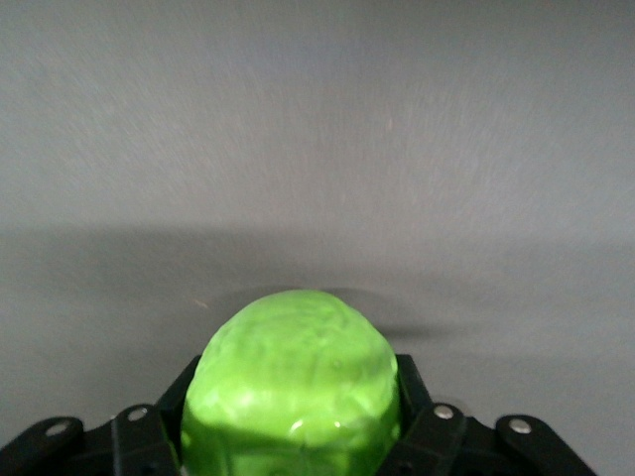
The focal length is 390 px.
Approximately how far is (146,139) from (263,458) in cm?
12.9

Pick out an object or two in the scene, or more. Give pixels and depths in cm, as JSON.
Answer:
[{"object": "apple", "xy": [293, 392], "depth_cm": 10.7}]

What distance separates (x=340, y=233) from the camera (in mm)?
166

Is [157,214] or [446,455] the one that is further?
[157,214]

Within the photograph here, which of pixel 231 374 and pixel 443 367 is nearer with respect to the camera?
pixel 231 374

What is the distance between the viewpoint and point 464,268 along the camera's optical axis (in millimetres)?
168

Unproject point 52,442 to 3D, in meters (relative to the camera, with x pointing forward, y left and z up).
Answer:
(0.098, 0.069, -0.052)

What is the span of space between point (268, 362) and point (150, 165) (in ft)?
0.33

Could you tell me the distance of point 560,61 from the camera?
0.15 m

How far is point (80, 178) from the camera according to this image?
16.2cm

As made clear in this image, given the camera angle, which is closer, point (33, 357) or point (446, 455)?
point (446, 455)

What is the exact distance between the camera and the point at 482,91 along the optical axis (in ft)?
0.51

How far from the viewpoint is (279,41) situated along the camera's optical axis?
153 millimetres

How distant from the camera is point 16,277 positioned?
0.555 feet

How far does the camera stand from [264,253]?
0.548 ft

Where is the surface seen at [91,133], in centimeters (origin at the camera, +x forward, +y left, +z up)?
(15.9, 9.5, 4.4)

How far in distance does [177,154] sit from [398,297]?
11.3cm

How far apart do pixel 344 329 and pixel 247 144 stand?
8.6cm
